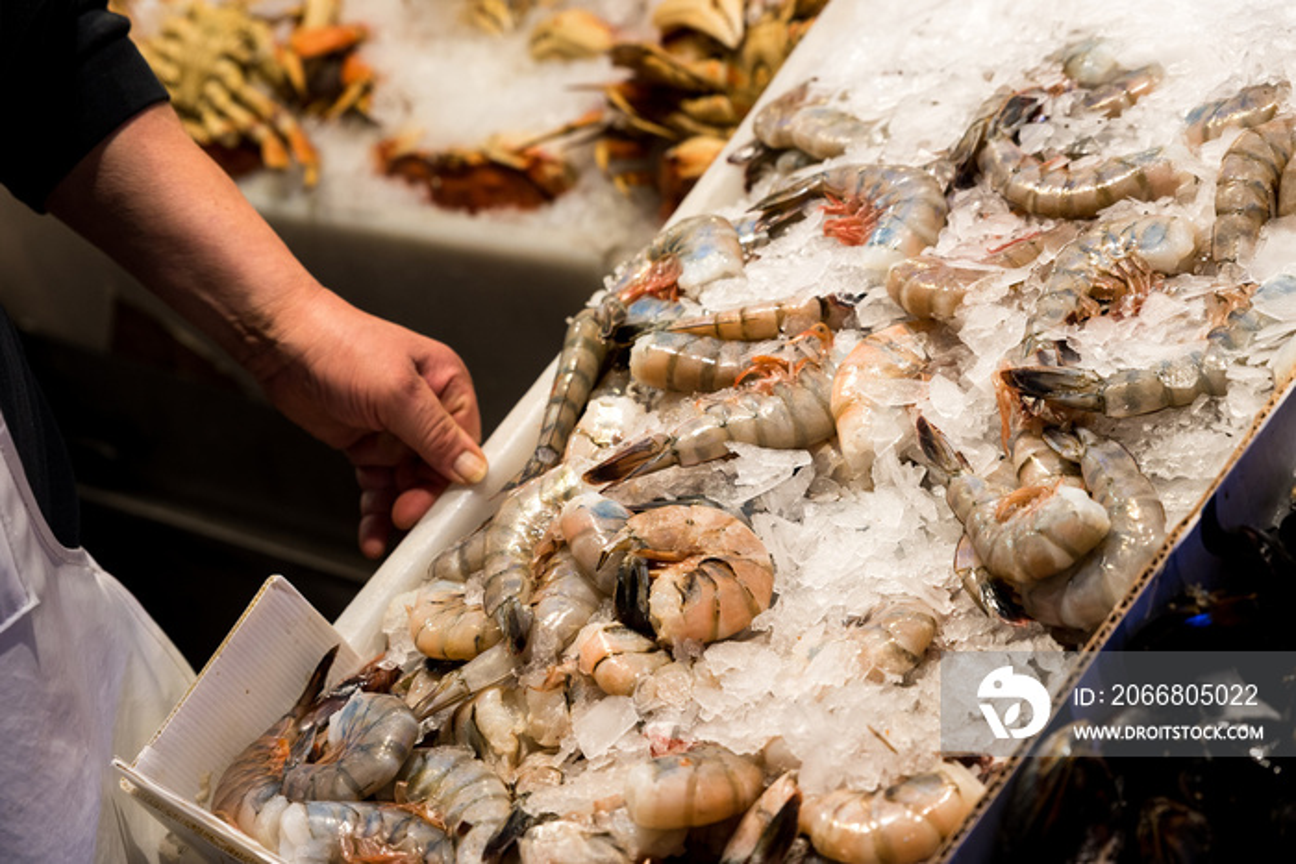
What's the camera's distance to the point at (856, 409)? (Unit: inches)
Answer: 32.1 inches
In this picture, how far from the camera is the raw shrimp at (734, 422)? (Unit: inches)
Answer: 33.2 inches
Compute the depth of the point at (961, 672) in camera coordinates. (Unit: inches)
Answer: 28.5 inches
The point at (1224, 639) from the raw shrimp at (734, 422), distance? (Unit: inches)
Answer: 10.5 inches
What's the spatial distance between the point at (856, 409) and the point at (900, 243)? (Unit: inches)
Answer: 4.9 inches
Say the depth of the point at (900, 243). (Unit: inches)
Answer: 35.2 inches
What's the z-distance of the point at (1224, 639) from the camera? (Unit: inches)
Answer: 26.7 inches
